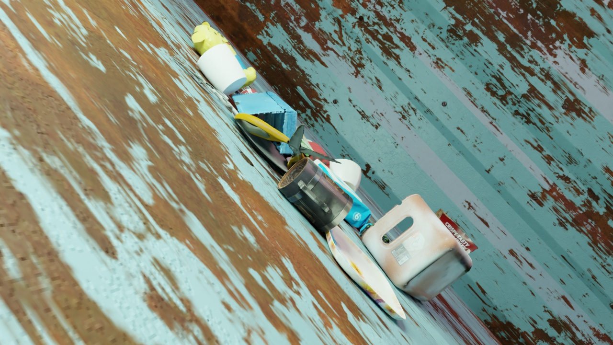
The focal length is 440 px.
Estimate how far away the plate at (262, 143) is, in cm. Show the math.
Endpoints: (235, 115), (286, 161)
Physical size: about 14.2 cm
Size in pixels = sqrt((286 - 235)^2 + (161 - 115)^2) = 69 px
Depth = focal length * physical size / size in pixels = 440 * 14.2 / 69 = 90.6 cm
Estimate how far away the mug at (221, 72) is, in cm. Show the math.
Endpoints: (208, 49), (237, 90)
Physical size: about 11.4 cm
Size in pixels = sqrt((237 - 208)^2 + (90 - 49)^2) = 50 px
Depth = focal length * physical size / size in pixels = 440 * 11.4 / 50 = 100.3 cm
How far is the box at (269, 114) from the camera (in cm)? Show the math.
Endpoints: (233, 95), (292, 153)
Physical size: about 17.5 cm
Size in pixels = sqrt((292 - 233)^2 + (153 - 95)^2) = 83 px
Depth = focal length * physical size / size in pixels = 440 * 17.5 / 83 = 92.8 cm
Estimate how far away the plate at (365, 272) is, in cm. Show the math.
Endpoints: (325, 234), (405, 316)
Physical size: about 20.0 cm
Size in pixels = sqrt((405 - 325)^2 + (316 - 234)^2) = 115 px
Depth = focal length * physical size / size in pixels = 440 * 20.0 / 115 = 76.5 cm
